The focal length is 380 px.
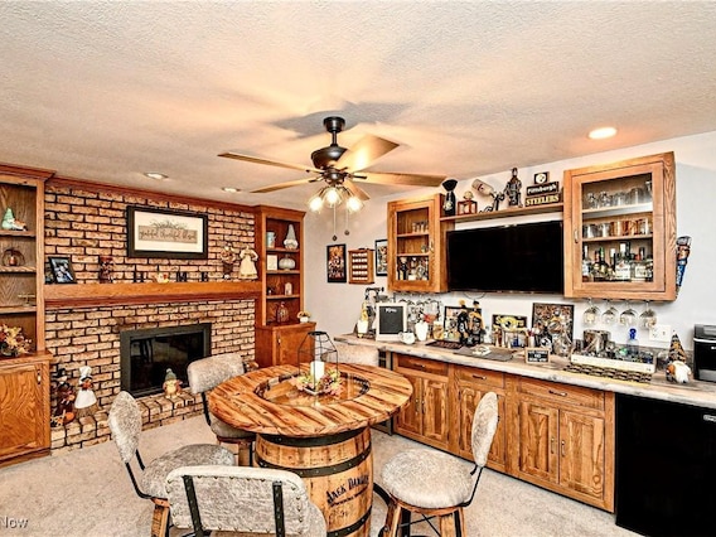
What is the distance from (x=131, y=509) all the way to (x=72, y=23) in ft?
9.27

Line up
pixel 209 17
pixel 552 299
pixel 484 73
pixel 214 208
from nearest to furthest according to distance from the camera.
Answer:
pixel 209 17 → pixel 484 73 → pixel 552 299 → pixel 214 208

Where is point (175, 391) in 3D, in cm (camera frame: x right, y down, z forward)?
(-210, 142, 434)

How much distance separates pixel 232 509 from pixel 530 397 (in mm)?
2243

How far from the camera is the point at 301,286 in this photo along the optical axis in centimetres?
576

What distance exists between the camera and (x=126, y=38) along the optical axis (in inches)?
57.4

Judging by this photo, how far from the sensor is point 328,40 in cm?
147

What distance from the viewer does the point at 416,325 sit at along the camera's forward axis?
3.74m

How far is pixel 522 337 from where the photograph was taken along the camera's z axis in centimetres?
336

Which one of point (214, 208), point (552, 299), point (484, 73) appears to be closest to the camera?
point (484, 73)

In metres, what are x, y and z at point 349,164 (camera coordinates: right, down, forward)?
(-0.04, -0.58, 2.11)

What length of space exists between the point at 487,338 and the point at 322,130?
2442 mm

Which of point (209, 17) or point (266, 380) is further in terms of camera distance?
point (266, 380)

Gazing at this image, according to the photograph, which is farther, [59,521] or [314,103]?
[59,521]

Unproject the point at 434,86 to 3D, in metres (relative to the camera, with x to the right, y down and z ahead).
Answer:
(0.38, -0.90, 1.85)

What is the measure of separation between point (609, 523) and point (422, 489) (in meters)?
1.48

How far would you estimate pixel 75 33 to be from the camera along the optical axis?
143 centimetres

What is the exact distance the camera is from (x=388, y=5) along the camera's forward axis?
128cm

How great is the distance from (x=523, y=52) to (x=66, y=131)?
2733 millimetres

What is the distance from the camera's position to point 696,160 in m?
2.55

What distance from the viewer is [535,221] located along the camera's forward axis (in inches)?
130

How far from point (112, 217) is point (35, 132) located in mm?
1762

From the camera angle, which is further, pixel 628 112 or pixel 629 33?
pixel 628 112
